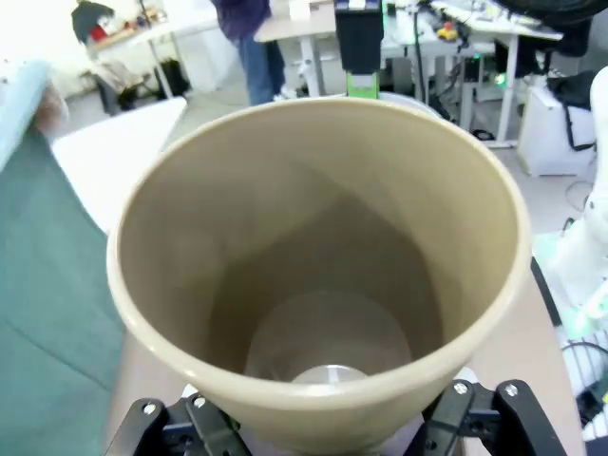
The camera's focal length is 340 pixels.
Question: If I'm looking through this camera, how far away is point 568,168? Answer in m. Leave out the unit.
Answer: 1.717

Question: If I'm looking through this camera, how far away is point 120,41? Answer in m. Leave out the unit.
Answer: 2.884

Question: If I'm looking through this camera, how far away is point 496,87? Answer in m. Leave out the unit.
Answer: 2.354

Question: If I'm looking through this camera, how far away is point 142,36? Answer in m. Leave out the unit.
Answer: 2.496

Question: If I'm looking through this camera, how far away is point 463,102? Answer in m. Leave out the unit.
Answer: 1.704

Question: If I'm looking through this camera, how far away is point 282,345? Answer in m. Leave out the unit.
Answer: 0.149

